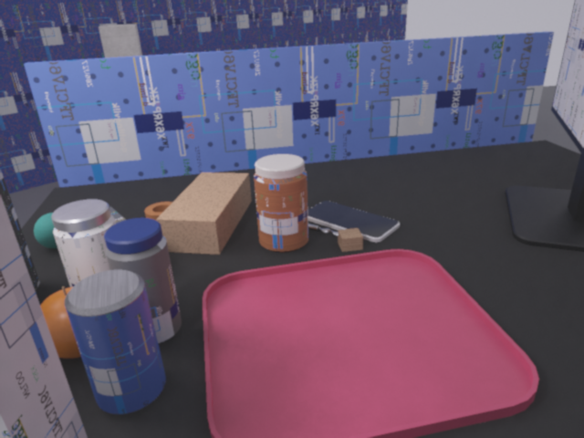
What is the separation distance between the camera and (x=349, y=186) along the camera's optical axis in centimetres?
89.2

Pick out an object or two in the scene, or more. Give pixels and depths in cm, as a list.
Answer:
- jar (150, 262): 45.2 cm
- tray (355, 351): 47.2 cm
- block (349, 239): 65.7 cm
- phone (351, 220): 73.8 cm

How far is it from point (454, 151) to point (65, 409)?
0.971 m

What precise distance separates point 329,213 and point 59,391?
51.6 centimetres

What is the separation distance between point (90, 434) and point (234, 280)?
0.832 ft

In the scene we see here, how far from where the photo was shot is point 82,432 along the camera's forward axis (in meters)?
0.352

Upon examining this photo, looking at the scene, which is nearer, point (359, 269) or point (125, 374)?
point (125, 374)

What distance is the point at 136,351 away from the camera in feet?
1.283

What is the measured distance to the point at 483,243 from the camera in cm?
67.0

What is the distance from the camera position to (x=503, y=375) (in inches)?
17.12

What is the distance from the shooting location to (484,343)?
475mm

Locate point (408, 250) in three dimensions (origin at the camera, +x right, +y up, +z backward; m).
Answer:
(0.166, -0.045, -0.635)

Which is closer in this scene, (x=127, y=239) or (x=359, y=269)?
(x=127, y=239)

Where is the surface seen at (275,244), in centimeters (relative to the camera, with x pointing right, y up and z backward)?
(-2.5, -3.7, -65.8)

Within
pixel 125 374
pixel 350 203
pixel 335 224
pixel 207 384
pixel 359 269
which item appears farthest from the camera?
pixel 350 203

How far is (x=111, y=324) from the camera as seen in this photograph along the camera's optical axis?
1.207 ft

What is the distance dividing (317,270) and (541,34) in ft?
2.874

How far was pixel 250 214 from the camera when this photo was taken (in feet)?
2.600
